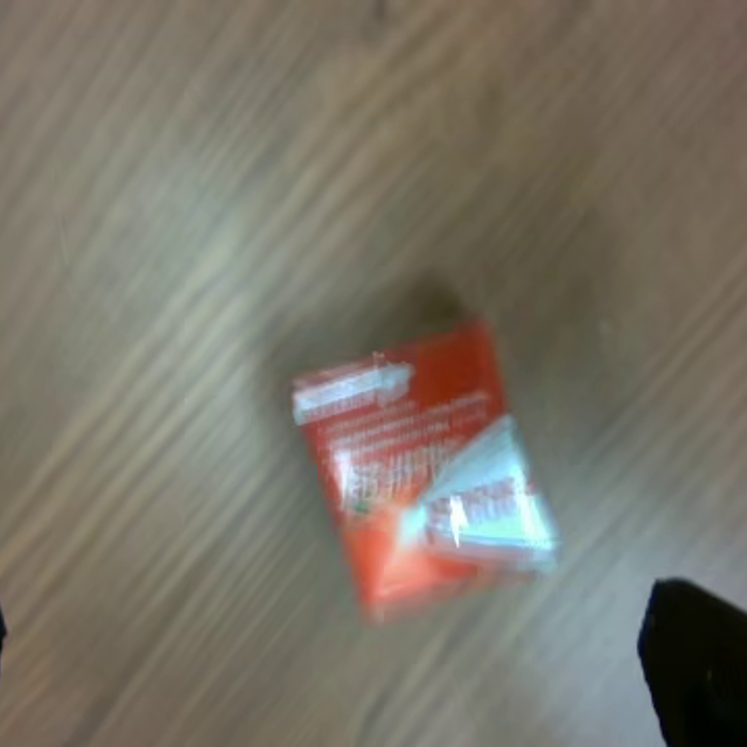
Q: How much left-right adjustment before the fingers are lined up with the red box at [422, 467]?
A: Roughly 37 millimeters right.
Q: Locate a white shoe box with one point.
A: I'd need a view that shows the white shoe box, and this one doesn't.
